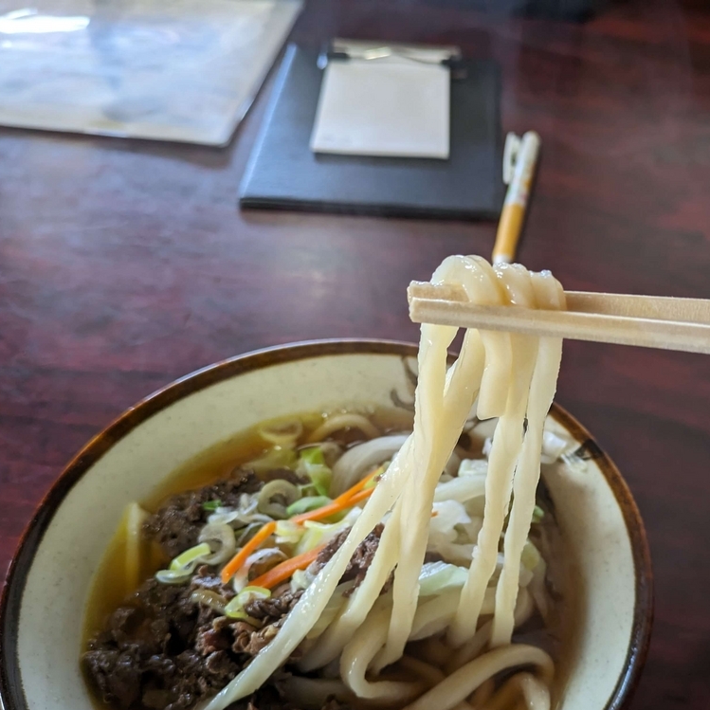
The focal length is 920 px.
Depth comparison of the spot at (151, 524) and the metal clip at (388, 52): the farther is the metal clip at (388, 52).
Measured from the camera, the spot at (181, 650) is 32.1 centimeters away.
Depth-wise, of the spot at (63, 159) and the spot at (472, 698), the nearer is the spot at (472, 698).
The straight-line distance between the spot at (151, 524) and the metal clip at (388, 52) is 37.3 centimeters.
